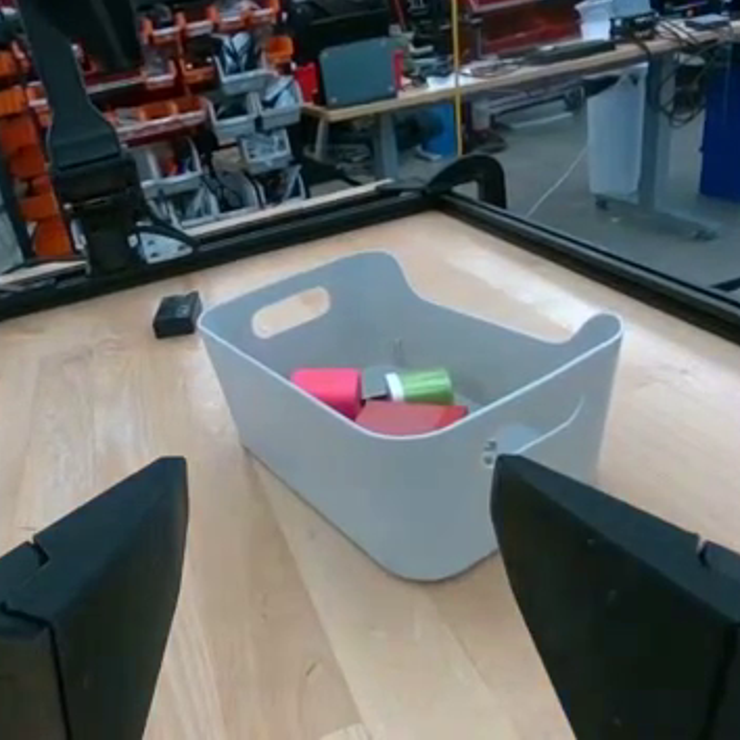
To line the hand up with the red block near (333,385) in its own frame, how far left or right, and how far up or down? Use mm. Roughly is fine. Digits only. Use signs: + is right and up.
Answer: [24, -89]
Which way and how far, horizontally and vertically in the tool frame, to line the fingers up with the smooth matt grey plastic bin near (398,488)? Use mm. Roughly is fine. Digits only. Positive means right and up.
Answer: [37, -77]
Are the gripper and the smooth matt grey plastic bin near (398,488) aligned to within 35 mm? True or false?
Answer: False.
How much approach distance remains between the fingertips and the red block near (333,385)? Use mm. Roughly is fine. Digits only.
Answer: 264
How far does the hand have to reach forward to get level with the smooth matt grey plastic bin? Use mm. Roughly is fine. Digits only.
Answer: 131
